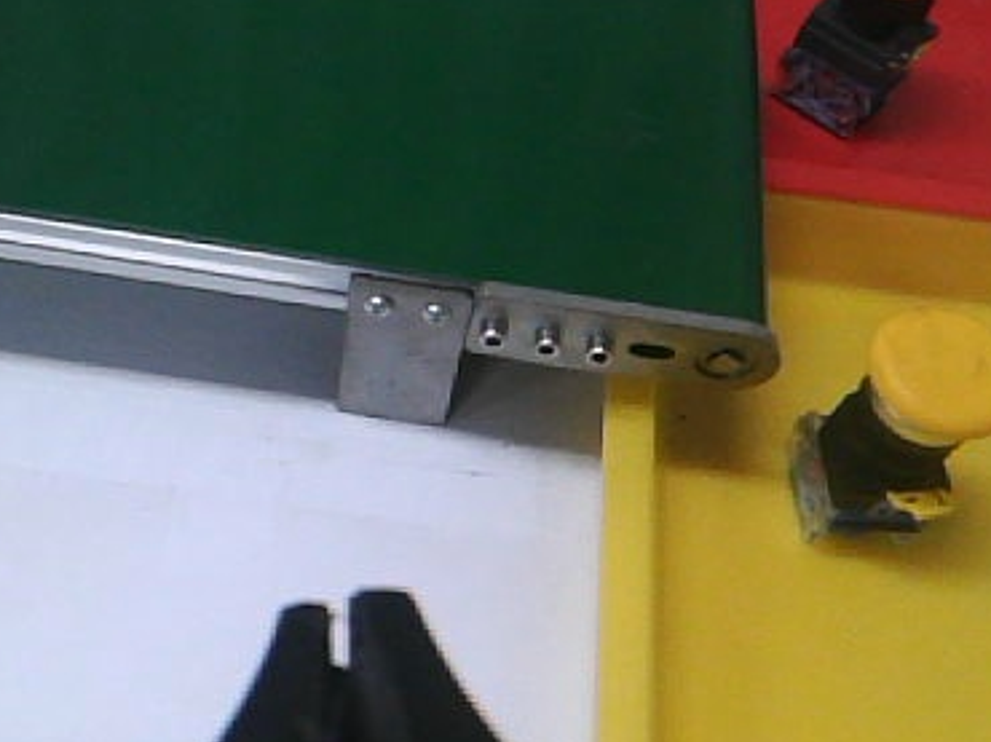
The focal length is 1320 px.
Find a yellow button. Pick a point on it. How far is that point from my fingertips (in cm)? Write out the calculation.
Where the fingertips would meet: at (368, 703), depth ≈ 11.7 cm
Yellow button: at (946, 384), depth ≈ 32.8 cm
Ahead = object depth − fingertip depth = 32.8 − 11.7 = 21.1 cm
Right of the fingertips ≈ 14.8 cm
Down from the fingertips ≈ -2.1 cm
Distance = √(ahead² + right² + down²) = √(21.1² + 14.8² + (-2.1)²) = 25.9 cm
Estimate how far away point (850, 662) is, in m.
0.365
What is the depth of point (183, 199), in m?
0.355
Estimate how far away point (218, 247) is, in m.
0.349
